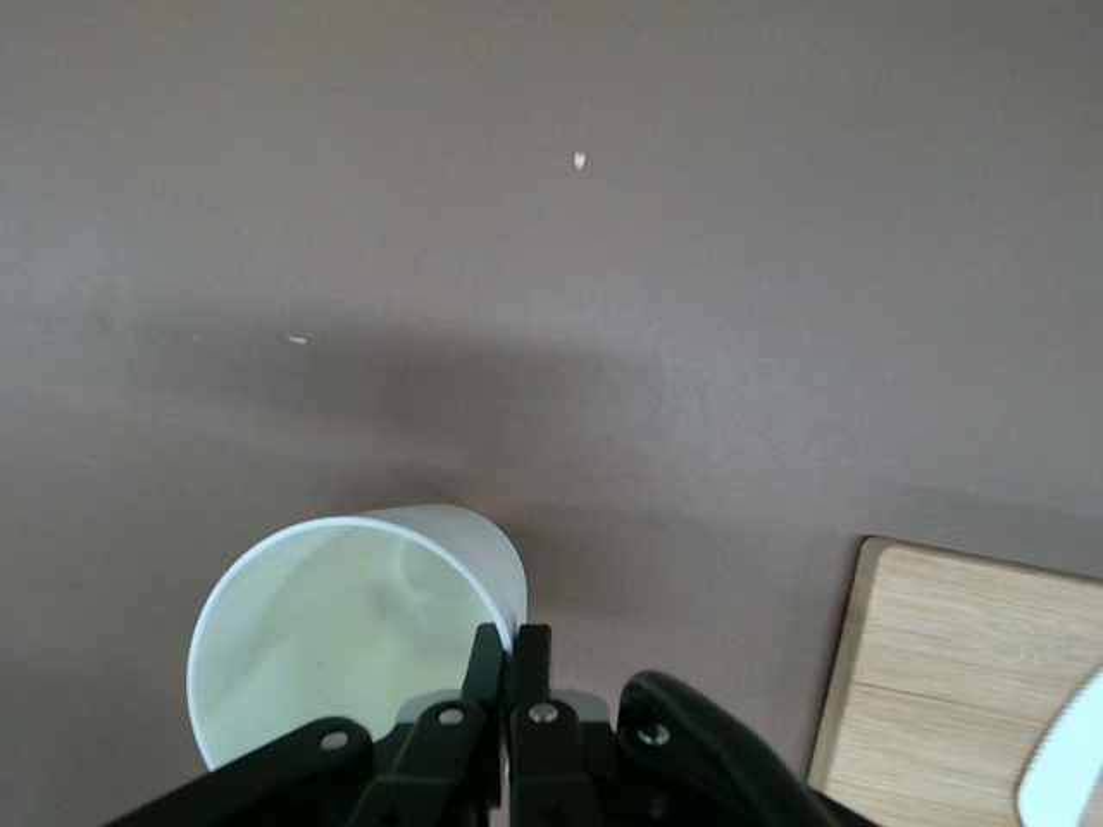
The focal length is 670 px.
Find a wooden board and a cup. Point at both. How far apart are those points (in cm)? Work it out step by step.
Wooden board: pixel (965, 690), depth ≈ 24.0 cm
Cup: pixel (335, 631), depth ≈ 19.4 cm
Gap across the image ≈ 21.7 cm
Depth gap = 24.0 − 19.4 = 4.6 cm
Distance = √(gap across the image² + depth gap²) = √(21.7² + 4.6²) = 22.2 cm
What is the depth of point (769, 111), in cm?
24.6
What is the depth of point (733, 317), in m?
0.25
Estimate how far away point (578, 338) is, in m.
0.25
